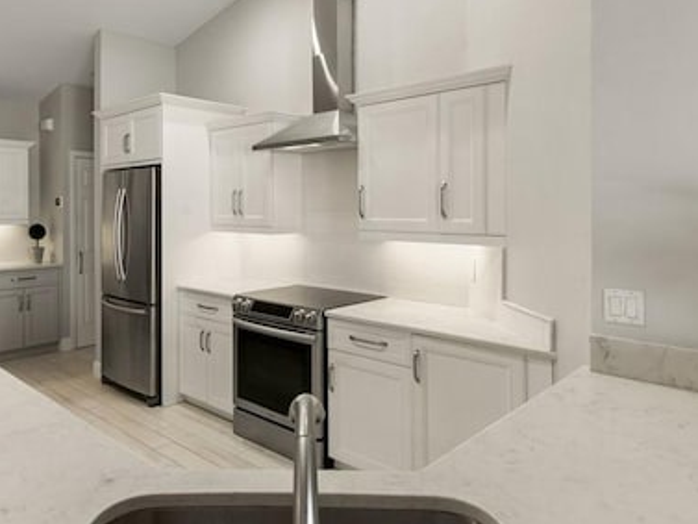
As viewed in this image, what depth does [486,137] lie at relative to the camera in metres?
2.60

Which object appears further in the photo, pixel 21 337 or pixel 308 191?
pixel 21 337

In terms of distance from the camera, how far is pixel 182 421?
145 inches

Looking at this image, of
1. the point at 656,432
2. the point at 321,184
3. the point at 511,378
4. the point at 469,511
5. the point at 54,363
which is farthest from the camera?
the point at 54,363

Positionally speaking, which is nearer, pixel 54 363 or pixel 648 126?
pixel 648 126

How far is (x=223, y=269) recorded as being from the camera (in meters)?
4.25

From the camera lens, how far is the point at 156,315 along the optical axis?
3796mm

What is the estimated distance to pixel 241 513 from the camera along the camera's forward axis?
950mm

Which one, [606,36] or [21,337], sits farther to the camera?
[21,337]

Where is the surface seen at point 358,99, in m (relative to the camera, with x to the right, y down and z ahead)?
(0.04, -0.97, 2.99)

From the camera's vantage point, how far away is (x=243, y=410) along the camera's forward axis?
3.43 m

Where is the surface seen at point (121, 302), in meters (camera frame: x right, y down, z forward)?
(-1.84, 0.33, 3.95)

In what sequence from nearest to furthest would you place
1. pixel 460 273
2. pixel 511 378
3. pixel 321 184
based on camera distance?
pixel 511 378, pixel 460 273, pixel 321 184

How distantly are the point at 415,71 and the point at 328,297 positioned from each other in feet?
5.12

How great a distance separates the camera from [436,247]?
3279 millimetres

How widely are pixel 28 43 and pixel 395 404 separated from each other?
13.9ft

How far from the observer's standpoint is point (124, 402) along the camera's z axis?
3.94 m

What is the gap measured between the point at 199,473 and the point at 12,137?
5.79m

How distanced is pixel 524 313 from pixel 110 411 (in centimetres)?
299

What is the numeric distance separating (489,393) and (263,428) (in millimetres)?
1506

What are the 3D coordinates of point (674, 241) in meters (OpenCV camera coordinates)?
(0.94, -0.07, 1.66)

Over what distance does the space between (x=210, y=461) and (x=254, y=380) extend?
1.78 feet

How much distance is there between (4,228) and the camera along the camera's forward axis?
522 centimetres
